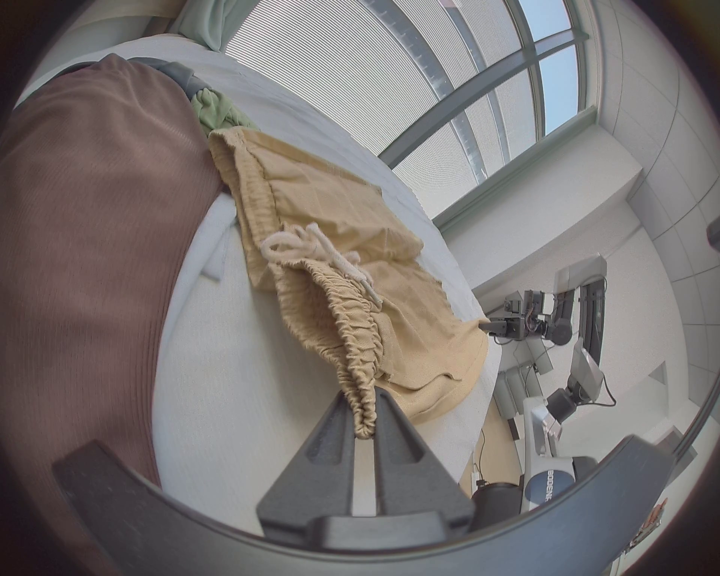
How far off is pixel (349,228) from whoever took this picture in centimeters? Tell me briefly. -> 22 cm or so.
Which sits further from the lens, pixel (321,127) or pixel (236,282)? Answer in a sentence. -> Pixel (321,127) is deeper.
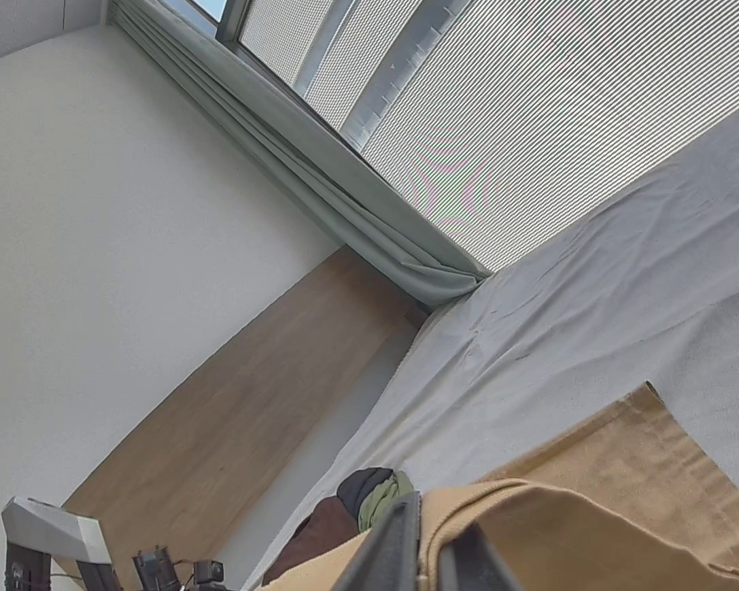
How far off is pixel (668,86) from whoever took this picture in centimeters? Tell me briefly. -> 68 cm or so.
Which sits further from the lens, pixel (187,25) or pixel (551,390)? Answer in a sentence. -> Pixel (187,25) is deeper.
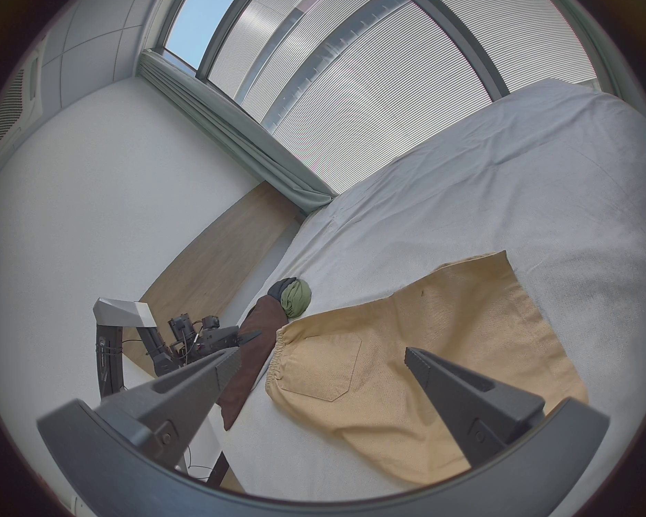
How far off is pixel (191,224) from whoever took this picture in centimeters? Tell me briefly. -> 94 cm or so.
Which sits further from the lens, pixel (327,123) or pixel (303,213)? Answer in a sentence. -> Pixel (303,213) is deeper.
